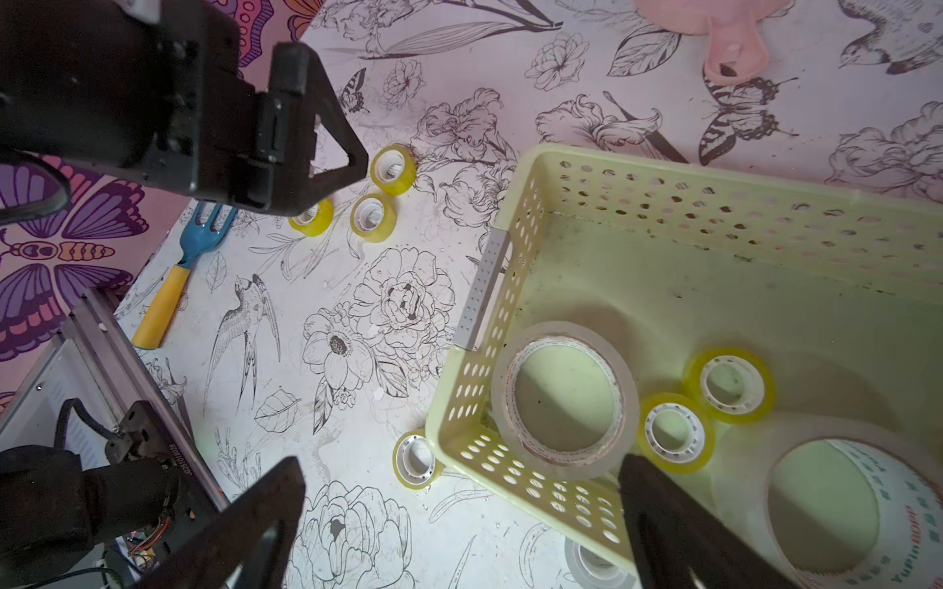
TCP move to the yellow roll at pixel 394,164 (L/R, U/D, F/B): Left by 0.080 metres / up by 0.038 metres / forward by 0.329 metres.
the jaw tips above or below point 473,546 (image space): Above.
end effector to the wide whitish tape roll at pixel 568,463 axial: 0.084 metres.
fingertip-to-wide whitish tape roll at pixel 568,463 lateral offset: Right by 0.067 metres.
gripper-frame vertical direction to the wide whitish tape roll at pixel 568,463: Down.
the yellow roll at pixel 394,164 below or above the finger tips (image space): Above.
